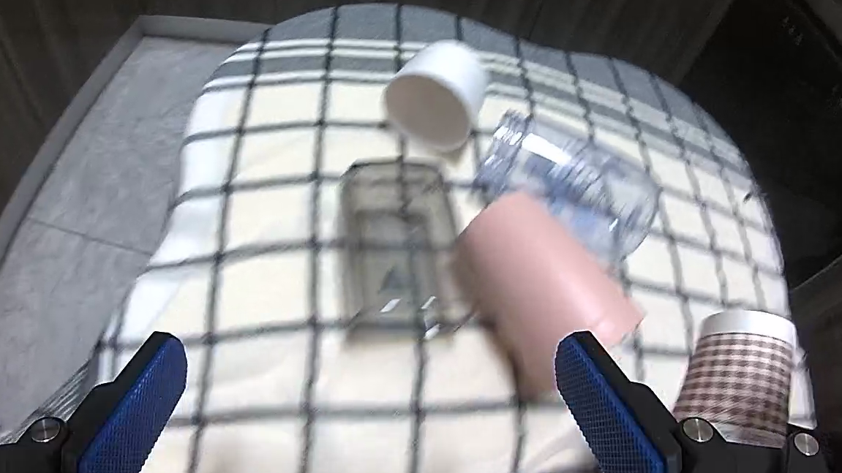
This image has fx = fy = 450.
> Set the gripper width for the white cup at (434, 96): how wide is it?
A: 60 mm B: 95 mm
A
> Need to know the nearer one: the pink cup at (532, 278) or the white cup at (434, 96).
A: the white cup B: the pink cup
B
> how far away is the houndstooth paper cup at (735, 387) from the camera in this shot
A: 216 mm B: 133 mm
B
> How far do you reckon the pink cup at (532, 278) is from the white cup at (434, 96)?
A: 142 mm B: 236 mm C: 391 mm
A
